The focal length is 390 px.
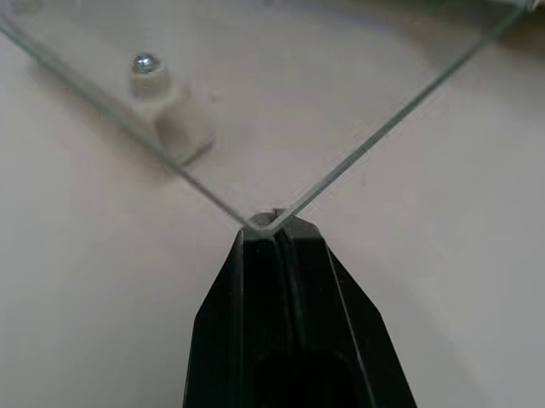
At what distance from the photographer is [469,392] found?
0.087 metres

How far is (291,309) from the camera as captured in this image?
6.5 cm

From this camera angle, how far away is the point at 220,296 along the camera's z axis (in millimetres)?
69

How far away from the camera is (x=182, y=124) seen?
0.136m

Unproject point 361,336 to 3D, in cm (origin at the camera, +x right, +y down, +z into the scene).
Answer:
(1.4, 2.1, 6.3)

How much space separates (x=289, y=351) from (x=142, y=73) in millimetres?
115

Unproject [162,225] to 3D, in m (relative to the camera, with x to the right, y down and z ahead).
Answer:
(-0.034, 0.007, 0.118)

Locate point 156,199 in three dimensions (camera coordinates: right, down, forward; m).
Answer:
(-0.038, -0.002, 0.125)

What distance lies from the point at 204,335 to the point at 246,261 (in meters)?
0.015

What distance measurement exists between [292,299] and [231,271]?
1.4 cm

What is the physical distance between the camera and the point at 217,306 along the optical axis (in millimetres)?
68

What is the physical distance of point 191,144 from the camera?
13.4 cm

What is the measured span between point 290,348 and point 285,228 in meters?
0.028

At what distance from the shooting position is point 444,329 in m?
0.096

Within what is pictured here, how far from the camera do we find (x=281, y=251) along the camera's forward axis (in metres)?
0.075

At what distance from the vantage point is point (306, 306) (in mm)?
64

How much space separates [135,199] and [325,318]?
0.087 meters
